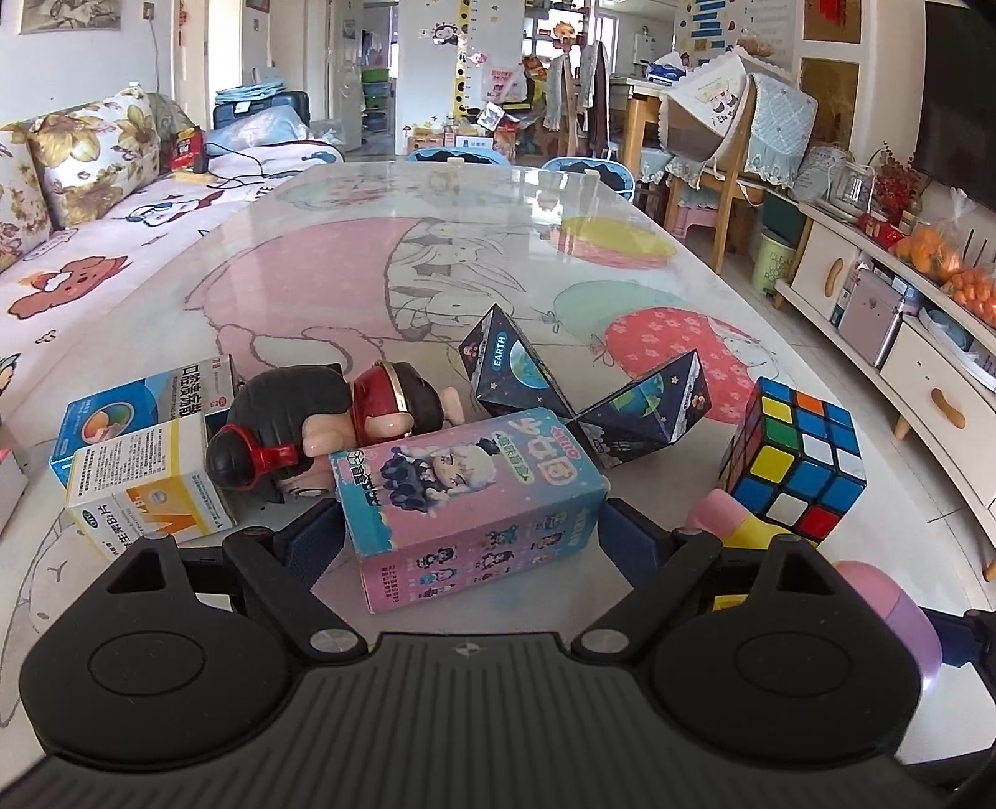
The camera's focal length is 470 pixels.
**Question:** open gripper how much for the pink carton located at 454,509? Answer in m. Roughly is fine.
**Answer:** approx. 0.05 meters

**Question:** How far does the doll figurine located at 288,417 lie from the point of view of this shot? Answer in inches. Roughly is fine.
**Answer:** approx. 6 inches

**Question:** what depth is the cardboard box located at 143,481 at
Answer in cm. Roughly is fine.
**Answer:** approx. 13 centimeters

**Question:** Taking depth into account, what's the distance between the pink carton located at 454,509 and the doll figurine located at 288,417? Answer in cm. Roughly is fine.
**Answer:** approx. 6 centimeters

